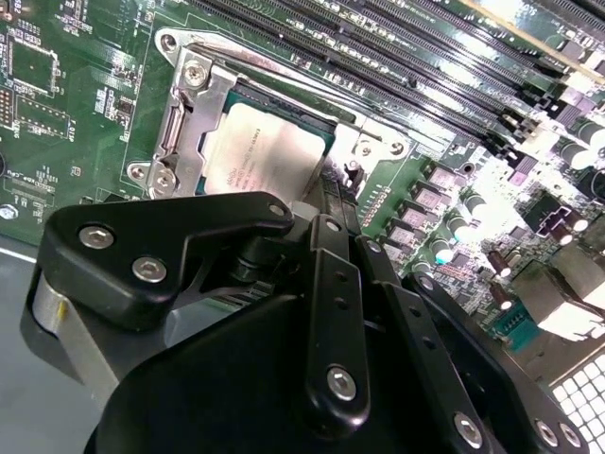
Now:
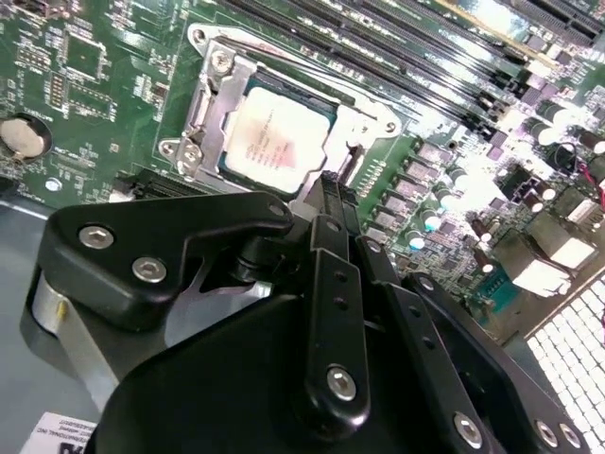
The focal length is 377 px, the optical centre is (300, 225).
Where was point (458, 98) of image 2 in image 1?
[478, 116]
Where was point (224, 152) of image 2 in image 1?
[203, 178]
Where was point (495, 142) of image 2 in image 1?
[523, 168]
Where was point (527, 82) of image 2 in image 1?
[562, 98]
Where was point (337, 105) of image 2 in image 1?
[334, 123]
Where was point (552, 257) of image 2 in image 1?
[585, 299]
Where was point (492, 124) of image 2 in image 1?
[518, 146]
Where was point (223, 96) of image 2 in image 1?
[199, 114]
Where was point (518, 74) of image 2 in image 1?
[549, 87]
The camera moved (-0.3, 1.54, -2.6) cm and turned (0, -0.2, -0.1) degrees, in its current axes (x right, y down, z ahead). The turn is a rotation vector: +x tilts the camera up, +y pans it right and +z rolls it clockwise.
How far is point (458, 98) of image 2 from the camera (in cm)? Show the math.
In image 1: (478, 116)
Lens distortion: small
With the camera's turn undone = (478, 116) rotated by (0, 0.2, 0.1) degrees = (480, 116)
Parallax in x = 480 - 458 = 22 px
Pixels from centre = 480 - 300 = 180 px
Depth = (focal length * move right - pixels from centre * move ahead) / parallax = (377 * (-0.3) - 180 * (-2.6)) / 22 = (-113.1 - (-468)) / 22 = 354.9 / 22 = 16.1 cm
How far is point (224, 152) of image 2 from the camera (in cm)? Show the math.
In image 1: (203, 178)
Lens distortion: small
With the camera's turn undone = (203, 178) rotated by (0, 0.2, 0.1) degrees = (204, 178)
Parallax in y = 178 - 152 = 26 px
Pixels from centre = 178 - 225 = -47 px
Depth = (focal length * move down - pixels from centre * move ahead) / parallax = (377 * 1.54 - (-47) * (-2.6)) / 26 = (580.58 - 122.2) / 26 = 458.38 / 26 = 17.6 cm
